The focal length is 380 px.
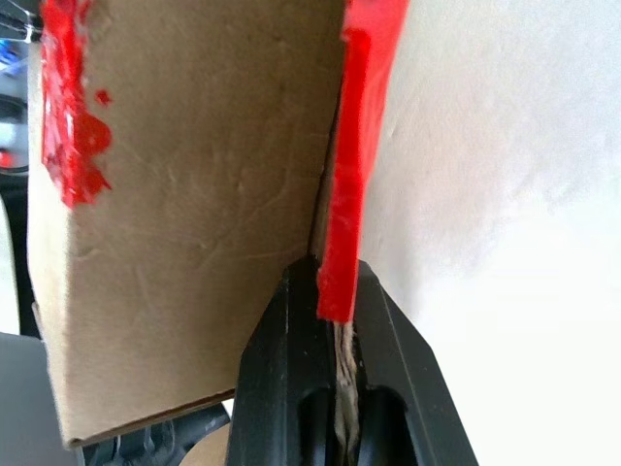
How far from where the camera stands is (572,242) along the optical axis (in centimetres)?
9.8

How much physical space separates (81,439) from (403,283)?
0.327ft

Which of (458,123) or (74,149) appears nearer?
(74,149)

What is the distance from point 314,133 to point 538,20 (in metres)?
0.069

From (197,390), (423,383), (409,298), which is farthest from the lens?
(409,298)

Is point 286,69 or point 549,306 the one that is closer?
point 286,69

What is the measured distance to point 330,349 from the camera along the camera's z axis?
6.1 centimetres

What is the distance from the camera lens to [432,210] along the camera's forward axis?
12.1cm

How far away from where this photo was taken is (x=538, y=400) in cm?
10.8

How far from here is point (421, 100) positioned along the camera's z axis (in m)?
0.120

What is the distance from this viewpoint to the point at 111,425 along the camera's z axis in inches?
3.51

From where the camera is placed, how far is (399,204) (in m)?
0.128

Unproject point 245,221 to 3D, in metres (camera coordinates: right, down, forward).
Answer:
(-0.012, -0.001, 0.082)

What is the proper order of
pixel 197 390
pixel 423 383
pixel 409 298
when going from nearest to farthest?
pixel 423 383 → pixel 197 390 → pixel 409 298

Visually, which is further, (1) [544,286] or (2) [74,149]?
(1) [544,286]

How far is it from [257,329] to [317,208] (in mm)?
29

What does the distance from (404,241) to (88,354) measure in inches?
3.74

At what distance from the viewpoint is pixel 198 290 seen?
83 millimetres

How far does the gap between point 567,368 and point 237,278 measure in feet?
0.304

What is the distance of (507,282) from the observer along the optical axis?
109 millimetres

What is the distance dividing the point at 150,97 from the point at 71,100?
1.2 cm

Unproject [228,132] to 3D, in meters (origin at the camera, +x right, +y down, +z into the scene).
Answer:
(-0.014, -0.017, 0.071)

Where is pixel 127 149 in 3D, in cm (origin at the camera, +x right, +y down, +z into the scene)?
(-2.9, -1.3, 6.4)
